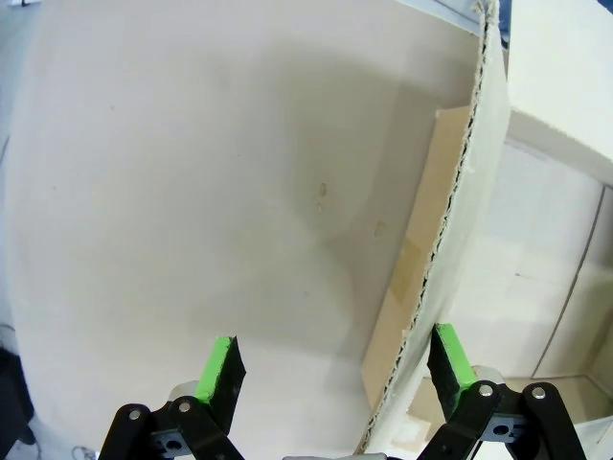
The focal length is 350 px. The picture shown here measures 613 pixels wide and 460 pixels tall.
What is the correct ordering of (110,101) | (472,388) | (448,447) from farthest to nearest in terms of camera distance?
1. (110,101)
2. (472,388)
3. (448,447)

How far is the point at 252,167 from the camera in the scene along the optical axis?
26.8cm

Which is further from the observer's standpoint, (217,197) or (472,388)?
(217,197)

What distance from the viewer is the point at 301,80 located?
0.822 feet

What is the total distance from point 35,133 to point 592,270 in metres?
0.613

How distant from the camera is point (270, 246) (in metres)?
0.287

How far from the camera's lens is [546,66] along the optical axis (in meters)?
0.164

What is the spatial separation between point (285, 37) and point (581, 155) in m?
0.254

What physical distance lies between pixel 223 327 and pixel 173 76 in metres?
0.223

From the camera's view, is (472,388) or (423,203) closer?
(472,388)

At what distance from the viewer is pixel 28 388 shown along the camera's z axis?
333mm

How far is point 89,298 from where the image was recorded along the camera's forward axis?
296 millimetres

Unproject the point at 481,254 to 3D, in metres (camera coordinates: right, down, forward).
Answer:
(0.162, 0.018, 0.294)

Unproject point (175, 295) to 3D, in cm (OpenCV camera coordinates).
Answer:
(-11.8, 5.5, 29.7)

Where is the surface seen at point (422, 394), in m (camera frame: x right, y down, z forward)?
(0.116, 0.158, 0.307)

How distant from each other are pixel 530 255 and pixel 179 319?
0.348 metres

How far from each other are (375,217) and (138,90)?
0.225 m

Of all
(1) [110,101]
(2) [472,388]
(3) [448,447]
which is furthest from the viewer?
(1) [110,101]

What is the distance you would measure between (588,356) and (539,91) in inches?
15.87

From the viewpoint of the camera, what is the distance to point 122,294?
0.969ft

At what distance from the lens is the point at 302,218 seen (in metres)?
0.282

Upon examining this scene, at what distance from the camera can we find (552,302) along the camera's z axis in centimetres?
31.6
